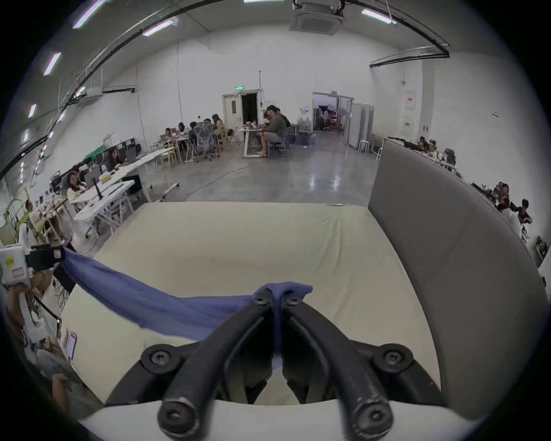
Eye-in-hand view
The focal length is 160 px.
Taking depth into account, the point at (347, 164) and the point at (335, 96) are 3.7 metres apart.
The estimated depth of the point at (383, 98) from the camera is 4.6 metres.
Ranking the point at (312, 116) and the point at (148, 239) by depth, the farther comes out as the point at (312, 116).
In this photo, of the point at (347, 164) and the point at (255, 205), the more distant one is the point at (347, 164).
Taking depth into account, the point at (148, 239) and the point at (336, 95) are 7.2 metres apart.
